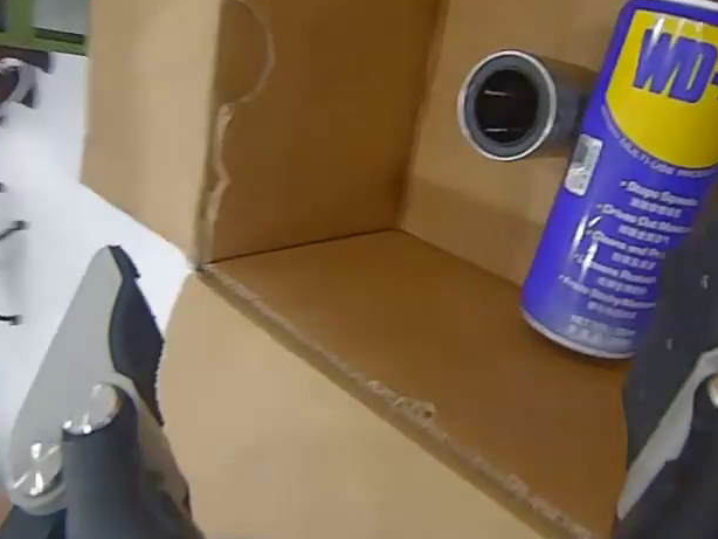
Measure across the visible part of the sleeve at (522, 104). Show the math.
Real span ≈ 5.0 cm
Endpoints: (509, 160), (535, 54)
Span in the image = √((535 - 509)² + (160 - 54)²) = 109 px
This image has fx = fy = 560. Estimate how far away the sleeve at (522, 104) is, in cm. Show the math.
Distance from the camera = focal length · real span / span in the image = 560 · 5.0 / 109 = 25.7 cm
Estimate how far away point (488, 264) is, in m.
0.359
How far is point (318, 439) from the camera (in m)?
0.223
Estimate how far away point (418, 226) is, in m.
0.395
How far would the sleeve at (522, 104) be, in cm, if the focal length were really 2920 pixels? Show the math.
Distance from the camera = focal length · real span / span in the image = 2920 · 5.0 / 109 = 133.9 cm
